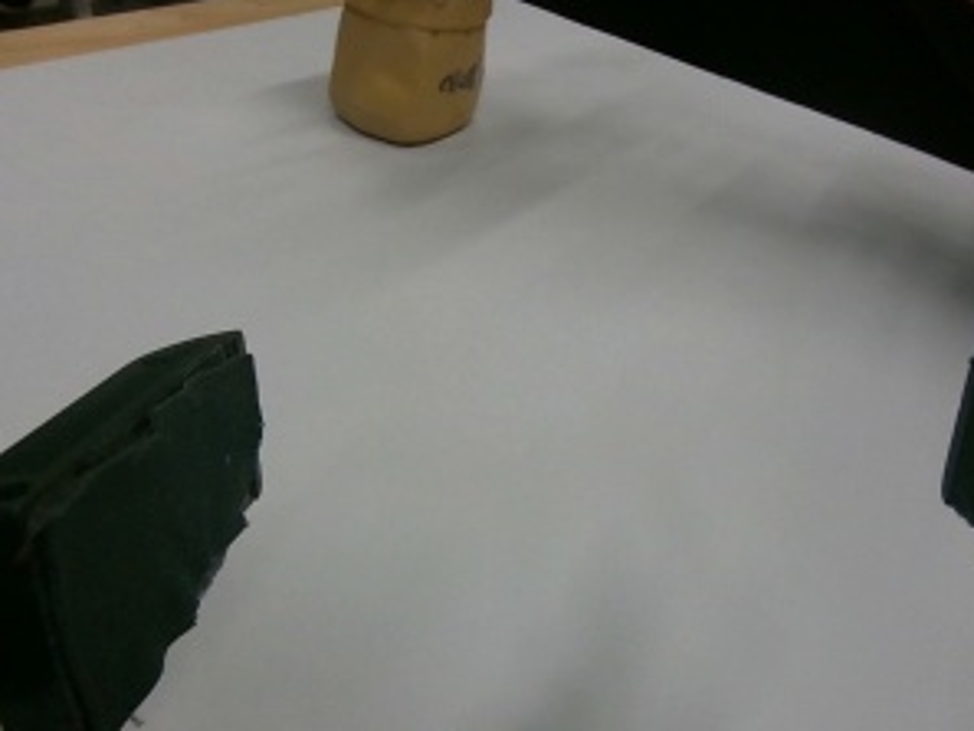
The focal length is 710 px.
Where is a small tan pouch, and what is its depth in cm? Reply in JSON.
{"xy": [411, 37], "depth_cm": 34.2}
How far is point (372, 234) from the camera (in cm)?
30.5
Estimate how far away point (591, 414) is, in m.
0.247
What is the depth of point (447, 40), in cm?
35.0
